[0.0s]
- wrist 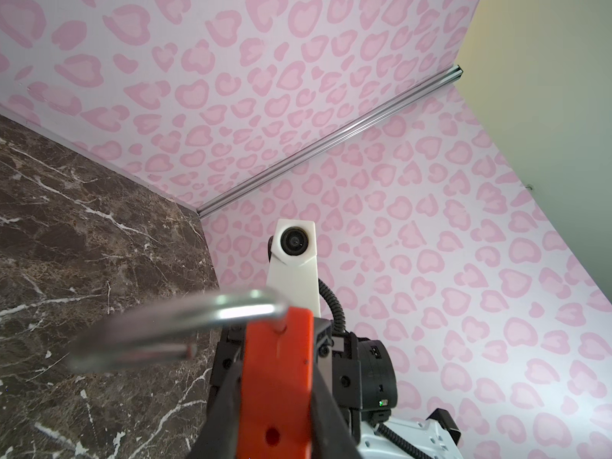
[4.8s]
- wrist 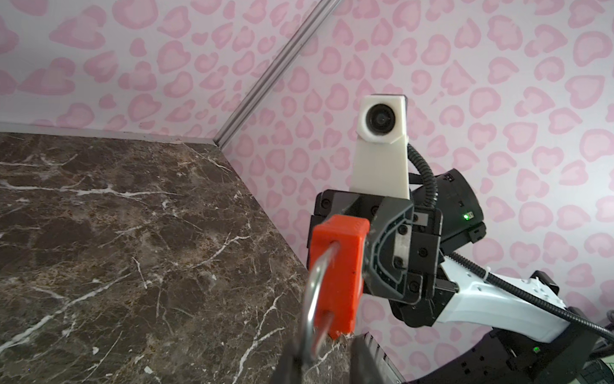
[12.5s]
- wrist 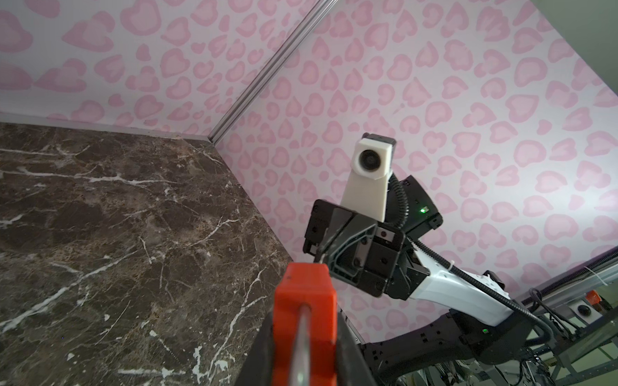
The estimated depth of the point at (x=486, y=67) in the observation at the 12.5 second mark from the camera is 25.8 inches.
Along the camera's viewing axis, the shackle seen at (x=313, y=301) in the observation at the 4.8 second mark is 3.8 inches out.
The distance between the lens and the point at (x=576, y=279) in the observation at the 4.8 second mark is 25.4 inches.
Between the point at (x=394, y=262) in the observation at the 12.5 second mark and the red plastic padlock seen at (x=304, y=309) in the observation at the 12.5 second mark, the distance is 7.4 inches.
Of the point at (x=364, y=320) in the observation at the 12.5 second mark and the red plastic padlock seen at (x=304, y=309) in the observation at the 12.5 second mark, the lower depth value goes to the red plastic padlock seen at (x=304, y=309) in the observation at the 12.5 second mark.
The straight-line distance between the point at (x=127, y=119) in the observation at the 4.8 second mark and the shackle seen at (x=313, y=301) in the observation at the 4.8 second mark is 28.0 inches.
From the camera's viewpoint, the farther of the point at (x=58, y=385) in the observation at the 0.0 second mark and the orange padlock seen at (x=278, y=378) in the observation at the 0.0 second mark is the point at (x=58, y=385) in the observation at the 0.0 second mark.
